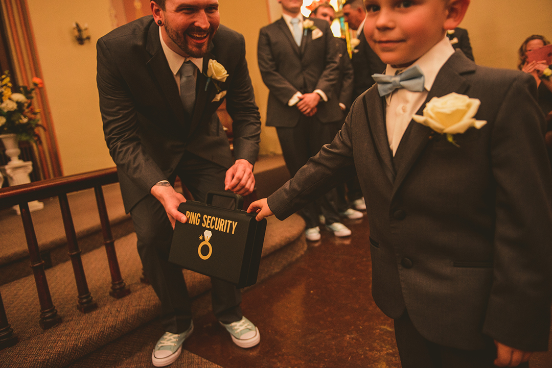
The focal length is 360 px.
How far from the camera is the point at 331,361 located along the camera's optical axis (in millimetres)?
1605

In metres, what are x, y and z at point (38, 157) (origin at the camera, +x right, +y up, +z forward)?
(-2.74, 0.31, 4.20)

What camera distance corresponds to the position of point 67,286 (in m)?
2.12

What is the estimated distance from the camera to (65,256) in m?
2.55

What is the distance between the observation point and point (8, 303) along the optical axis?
1945 millimetres

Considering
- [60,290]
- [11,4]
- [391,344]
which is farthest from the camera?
[11,4]

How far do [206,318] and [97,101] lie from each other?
3575mm

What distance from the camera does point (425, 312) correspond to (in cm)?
90

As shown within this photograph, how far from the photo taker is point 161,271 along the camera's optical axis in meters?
1.66

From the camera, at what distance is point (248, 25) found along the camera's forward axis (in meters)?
5.33

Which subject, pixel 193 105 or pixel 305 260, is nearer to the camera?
pixel 193 105

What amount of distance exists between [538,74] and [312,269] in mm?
2288

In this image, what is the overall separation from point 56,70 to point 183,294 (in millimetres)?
3747

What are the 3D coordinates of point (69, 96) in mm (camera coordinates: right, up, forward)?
(-2460, 1046, 4328)

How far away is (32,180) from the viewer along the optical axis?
4.12 m

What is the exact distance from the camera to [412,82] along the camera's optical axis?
0.86 meters

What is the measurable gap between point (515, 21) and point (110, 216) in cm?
460

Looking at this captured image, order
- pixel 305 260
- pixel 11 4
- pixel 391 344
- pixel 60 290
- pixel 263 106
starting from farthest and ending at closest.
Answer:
pixel 263 106 → pixel 11 4 → pixel 305 260 → pixel 60 290 → pixel 391 344

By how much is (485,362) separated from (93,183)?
186cm

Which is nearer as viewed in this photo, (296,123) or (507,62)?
(296,123)

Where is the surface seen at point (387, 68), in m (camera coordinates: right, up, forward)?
(0.30, 0.31, 0.99)

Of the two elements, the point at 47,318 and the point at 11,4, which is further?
the point at 11,4

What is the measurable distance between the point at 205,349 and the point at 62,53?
402 centimetres
